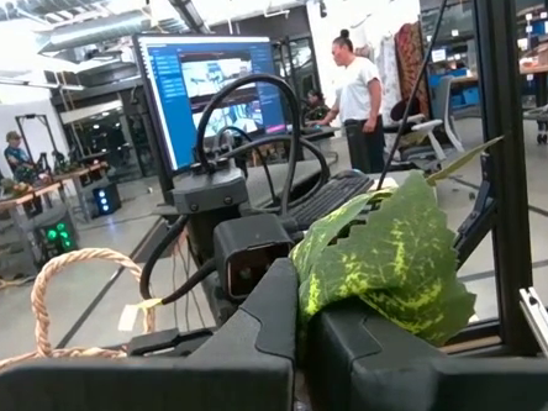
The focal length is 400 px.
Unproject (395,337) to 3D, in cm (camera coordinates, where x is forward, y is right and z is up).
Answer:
(6.5, 1.9, -2.1)

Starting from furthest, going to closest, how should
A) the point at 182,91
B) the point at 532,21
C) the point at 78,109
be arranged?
the point at 78,109 → the point at 532,21 → the point at 182,91

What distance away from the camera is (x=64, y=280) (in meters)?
3.69

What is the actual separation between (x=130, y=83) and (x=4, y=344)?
386.6cm

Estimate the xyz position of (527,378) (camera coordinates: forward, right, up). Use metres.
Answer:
(0.036, 0.022, -0.015)

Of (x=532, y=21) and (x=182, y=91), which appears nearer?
(x=182, y=91)

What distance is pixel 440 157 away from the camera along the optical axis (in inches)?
146.40

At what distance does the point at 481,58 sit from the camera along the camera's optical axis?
0.49m

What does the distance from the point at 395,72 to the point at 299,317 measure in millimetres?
4823

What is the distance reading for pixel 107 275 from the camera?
11.747 feet

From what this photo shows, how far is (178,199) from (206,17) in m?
5.47

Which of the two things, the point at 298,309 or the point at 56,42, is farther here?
the point at 56,42

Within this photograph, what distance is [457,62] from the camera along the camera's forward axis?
4.88 metres

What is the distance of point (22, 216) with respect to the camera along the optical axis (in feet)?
13.40

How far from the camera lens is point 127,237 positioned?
14.154ft

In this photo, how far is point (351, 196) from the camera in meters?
1.21

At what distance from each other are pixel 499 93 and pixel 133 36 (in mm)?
1004

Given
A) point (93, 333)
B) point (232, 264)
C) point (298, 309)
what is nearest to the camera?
point (298, 309)

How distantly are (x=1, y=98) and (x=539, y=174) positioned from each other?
237.67 inches

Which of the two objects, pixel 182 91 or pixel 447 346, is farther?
pixel 182 91

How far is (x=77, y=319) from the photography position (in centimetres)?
287.2

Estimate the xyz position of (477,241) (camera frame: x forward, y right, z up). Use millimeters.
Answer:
(534, 265, -47)

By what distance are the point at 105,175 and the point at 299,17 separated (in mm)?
3431
